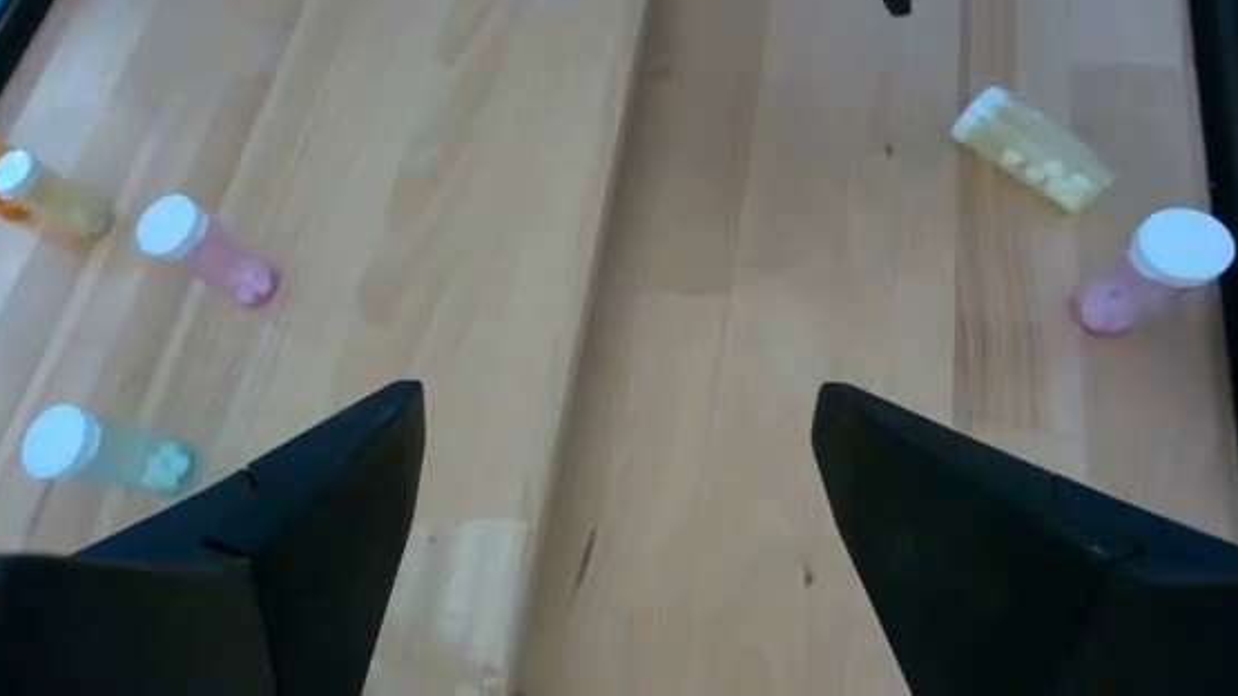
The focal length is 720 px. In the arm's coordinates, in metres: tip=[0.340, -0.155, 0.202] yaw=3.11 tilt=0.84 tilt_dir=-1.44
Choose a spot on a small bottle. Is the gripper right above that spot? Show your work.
Small bottle: at (65, 206)
Where the gripper would land: (669, 578)
Offset right in the picture ≈ -0.330 m
Offset up in the picture ≈ 0.204 m
Picture right, in the arm's axes = (cos(yaw), sin(yaw)) = (cos(3.11), sin(3.11)) = (-1.000, 0.032)
Picture up, in the arm's axes = (-sin(yaw), cos(yaw)) = (-0.032, -1.000)
Move = offset right * picture right + offset up * picture up = -0.330 * (-1.000, 0.032) + 0.204 * (-0.032, -1.000) = (0.323, -0.215) m
Target = tip + move = (0.340, -0.155) + (0.323, -0.215) = (0.663, -0.370) m
Distance to move = sqrt(0.323^2 + (-0.215)^2) = 0.388 m
Lined up (within 0.02 m)? 0.388 >= 0.02, so no
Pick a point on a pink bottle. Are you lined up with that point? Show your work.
Pink bottle: at (184, 237)
Where the gripper would land: (669, 578)
Offset right in the picture ≈ -0.176 m
Offset up in the picture ≈ 0.118 m
Picture right, in the arm's axes = (cos(yaw), sin(yaw)) = (cos(3.11), sin(3.11)) = (-1.000, 0.032)
Picture up, in the arm's axes = (-sin(yaw), cos(yaw)) = (-0.032, -1.000)
Move = offset right * picture right + offset up * picture up = -0.176 * (-1.000, 0.032) + 0.118 * (-0.032, -1.000) = (0.172, -0.124) m
Target = tip + move = (0.340, -0.155) + (0.172, -0.124) = (0.512, -0.279) m
Distance to move = sqrt(0.172^2 + (-0.124)^2) = 0.212 m
Lined up (within 0.02 m)? 0.212 >= 0.02, so no
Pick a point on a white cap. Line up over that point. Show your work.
White cap: at (1181, 248)
Where the gripper would land: (669, 578)
Offset right in the picture ≈ 0.179 m
Offset up in the picture ≈ 0.092 m
Picture right, in the arm's axes = (cos(yaw), sin(yaw)) = (cos(3.11), sin(3.11)) = (-1.000, 0.032)
Picture up, in the arm's axes = (-sin(yaw), cos(yaw)) = (-0.032, -1.000)
Move = offset right * picture right + offset up * picture up = 0.179 * (-1.000, 0.032) + 0.092 * (-0.032, -1.000) = (-0.182, -0.086) m
Target = tip + move = (0.340, -0.155) + (-0.182, -0.086) = (0.158, -0.241) m
Distance to move = sqrt((-0.182)^2 + (-0.086)^2) = 0.201 m
Lined up before moving (within 0.02 m)? 0.201 >= 0.02, so no
